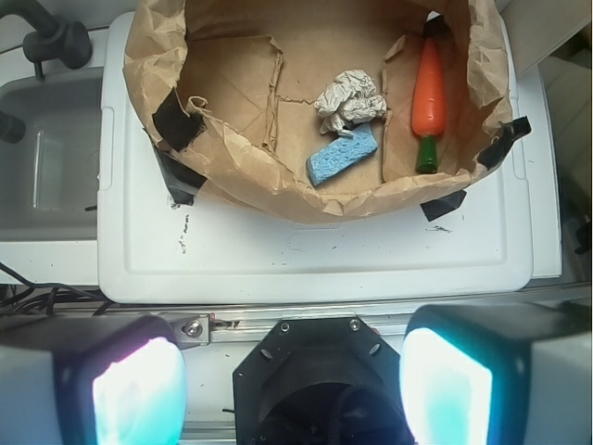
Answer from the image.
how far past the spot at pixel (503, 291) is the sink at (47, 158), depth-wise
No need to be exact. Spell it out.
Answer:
Five centimetres
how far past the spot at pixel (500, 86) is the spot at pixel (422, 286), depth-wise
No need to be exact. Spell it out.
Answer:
Ten centimetres
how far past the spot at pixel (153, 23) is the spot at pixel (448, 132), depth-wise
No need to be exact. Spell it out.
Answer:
Eight centimetres
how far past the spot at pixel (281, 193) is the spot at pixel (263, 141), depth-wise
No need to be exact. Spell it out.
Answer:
Eleven centimetres
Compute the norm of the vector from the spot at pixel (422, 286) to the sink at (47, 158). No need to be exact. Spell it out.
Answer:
Forty-two centimetres
